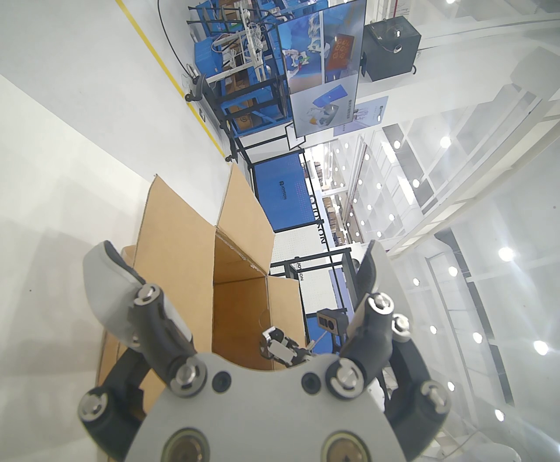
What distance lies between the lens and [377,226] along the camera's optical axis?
554.5 centimetres

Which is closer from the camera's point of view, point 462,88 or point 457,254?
point 462,88

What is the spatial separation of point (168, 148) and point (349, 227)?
5.114 metres

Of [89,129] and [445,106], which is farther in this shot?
[445,106]

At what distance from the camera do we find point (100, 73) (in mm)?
1115

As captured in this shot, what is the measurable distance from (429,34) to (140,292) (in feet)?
16.144

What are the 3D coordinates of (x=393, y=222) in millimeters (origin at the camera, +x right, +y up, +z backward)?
(3135, 296, -5166)

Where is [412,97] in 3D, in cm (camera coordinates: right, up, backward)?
(225.5, 212.8, -309.6)

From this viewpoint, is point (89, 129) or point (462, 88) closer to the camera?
point (89, 129)

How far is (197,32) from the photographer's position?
2.942 meters

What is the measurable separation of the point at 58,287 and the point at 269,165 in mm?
4067

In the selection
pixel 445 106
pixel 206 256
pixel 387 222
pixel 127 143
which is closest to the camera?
pixel 206 256

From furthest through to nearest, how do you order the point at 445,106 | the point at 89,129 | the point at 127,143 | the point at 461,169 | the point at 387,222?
the point at 387,222 > the point at 461,169 > the point at 445,106 > the point at 127,143 > the point at 89,129

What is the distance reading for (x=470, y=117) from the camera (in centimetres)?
339.7

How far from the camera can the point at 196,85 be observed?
7.257ft

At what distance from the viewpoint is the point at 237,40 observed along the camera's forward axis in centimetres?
279.8

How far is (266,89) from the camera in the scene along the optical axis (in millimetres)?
2593

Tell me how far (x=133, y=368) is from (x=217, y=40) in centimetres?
390.3

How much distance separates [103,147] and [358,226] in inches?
226.74

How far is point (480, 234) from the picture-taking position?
3708 millimetres

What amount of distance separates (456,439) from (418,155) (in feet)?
18.404

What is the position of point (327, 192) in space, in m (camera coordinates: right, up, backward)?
(1.589, 1.120, -5.522)

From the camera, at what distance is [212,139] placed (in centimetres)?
260.6
